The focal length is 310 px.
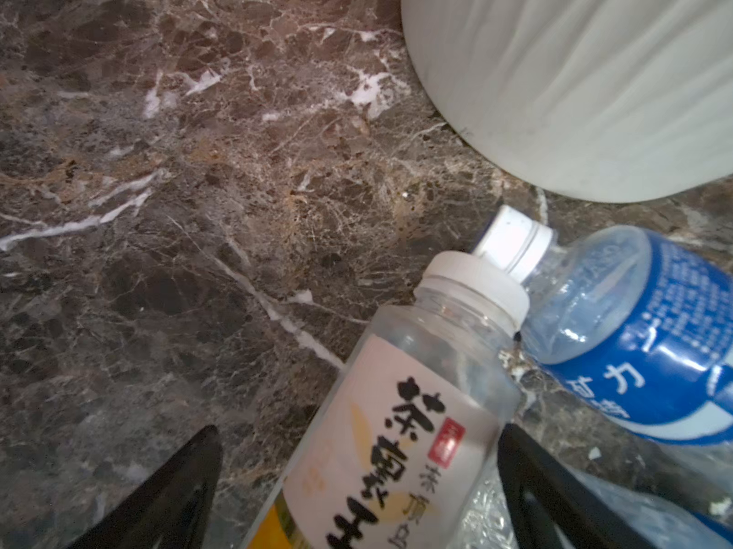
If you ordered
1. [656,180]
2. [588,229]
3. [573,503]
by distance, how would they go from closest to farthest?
[573,503], [656,180], [588,229]

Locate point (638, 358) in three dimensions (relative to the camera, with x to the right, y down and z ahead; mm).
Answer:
(83, 24, 98)

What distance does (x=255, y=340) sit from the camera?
5.66 inches

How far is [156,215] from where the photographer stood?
149 millimetres

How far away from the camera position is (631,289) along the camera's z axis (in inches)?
3.85

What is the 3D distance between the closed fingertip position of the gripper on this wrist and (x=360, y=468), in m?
0.010

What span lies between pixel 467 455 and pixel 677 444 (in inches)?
2.94

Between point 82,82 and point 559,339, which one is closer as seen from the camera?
point 559,339

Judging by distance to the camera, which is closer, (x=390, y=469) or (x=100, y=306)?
(x=390, y=469)

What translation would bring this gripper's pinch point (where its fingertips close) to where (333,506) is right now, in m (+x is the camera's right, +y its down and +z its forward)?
(-0.005, 0.010, -0.011)

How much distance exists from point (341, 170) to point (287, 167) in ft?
0.092

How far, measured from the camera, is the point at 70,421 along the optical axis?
0.434 ft

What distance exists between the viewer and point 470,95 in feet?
0.462

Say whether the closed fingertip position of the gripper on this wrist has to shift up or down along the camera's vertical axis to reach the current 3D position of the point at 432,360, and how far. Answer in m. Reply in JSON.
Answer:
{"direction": "up", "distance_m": 0.024}

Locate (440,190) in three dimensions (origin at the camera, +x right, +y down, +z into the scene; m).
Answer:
(0.038, -0.042, 0.163)

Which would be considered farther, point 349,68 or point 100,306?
point 349,68

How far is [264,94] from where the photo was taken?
0.164 metres

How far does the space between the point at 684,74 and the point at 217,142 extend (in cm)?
18.2

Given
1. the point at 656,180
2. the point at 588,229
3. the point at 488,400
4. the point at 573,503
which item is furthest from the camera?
the point at 588,229

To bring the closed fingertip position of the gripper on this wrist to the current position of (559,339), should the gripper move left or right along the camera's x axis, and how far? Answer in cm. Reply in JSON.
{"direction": "right", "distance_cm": 7.2}

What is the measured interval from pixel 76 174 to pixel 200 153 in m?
0.062

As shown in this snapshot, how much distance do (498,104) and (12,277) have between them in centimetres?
23.4

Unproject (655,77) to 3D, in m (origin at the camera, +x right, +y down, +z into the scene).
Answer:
(0.085, -0.055, 0.092)

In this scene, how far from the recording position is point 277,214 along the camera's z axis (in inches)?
6.07

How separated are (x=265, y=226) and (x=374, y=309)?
67 millimetres

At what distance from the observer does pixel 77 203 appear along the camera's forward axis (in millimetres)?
147

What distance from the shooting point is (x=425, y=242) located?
158mm
